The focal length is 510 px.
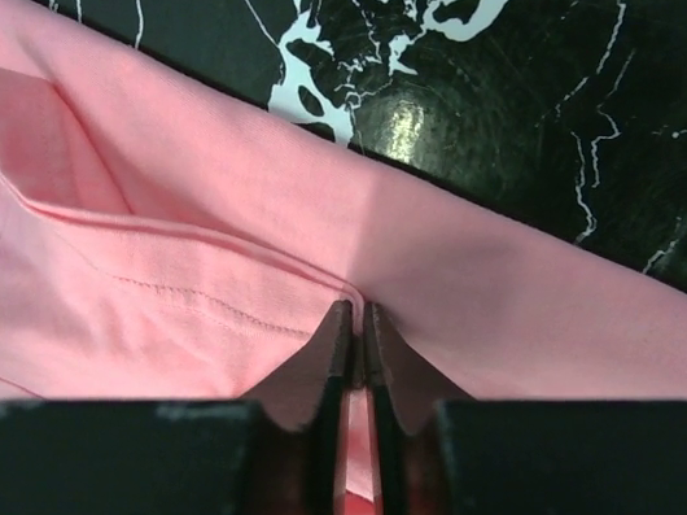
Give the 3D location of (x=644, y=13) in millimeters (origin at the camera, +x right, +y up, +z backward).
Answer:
(61, 49, -99)

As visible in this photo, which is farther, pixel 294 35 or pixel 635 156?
pixel 294 35

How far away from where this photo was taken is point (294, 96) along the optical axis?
0.141m

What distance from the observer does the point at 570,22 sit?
105 mm

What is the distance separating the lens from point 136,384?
0.653ft

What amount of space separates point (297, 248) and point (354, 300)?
0.023 metres

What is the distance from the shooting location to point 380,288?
14.6 centimetres

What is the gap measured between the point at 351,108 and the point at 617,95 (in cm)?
6.4

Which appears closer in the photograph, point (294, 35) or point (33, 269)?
point (294, 35)

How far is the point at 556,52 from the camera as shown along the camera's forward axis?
10.8 centimetres

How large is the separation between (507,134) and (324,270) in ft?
0.212

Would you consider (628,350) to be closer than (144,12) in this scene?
Yes

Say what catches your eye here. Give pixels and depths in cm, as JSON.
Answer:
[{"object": "pink cloth", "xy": [136, 256], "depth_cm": 17.0}]

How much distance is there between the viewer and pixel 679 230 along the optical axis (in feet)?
0.357

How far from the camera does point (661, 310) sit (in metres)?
0.115

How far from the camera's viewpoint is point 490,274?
13.1 cm

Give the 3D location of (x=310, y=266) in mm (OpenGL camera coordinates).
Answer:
(-10, -3, -153)

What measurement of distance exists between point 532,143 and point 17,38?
0.172 m
